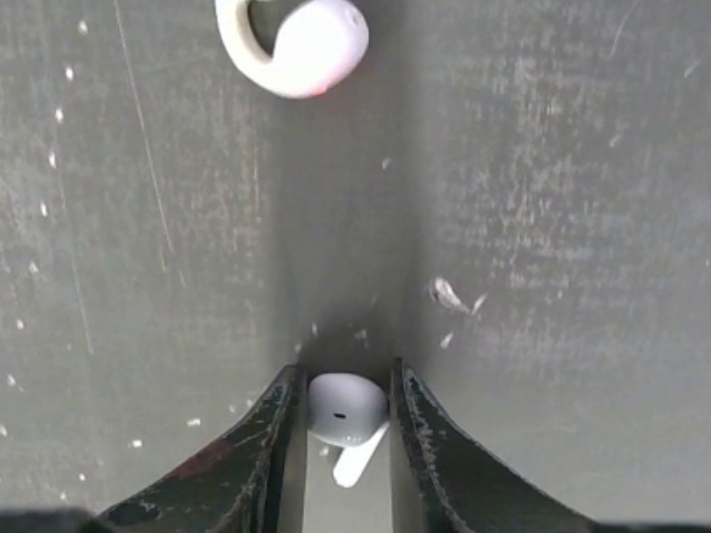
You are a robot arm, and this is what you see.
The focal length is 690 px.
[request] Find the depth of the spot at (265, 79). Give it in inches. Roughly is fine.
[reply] 5in.
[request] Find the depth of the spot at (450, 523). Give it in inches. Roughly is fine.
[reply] 3in.
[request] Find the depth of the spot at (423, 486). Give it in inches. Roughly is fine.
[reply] 3in.
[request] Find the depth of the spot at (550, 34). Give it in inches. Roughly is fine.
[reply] 5in.
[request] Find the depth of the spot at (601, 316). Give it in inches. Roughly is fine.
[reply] 6in.
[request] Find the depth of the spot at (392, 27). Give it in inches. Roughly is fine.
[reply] 5in.
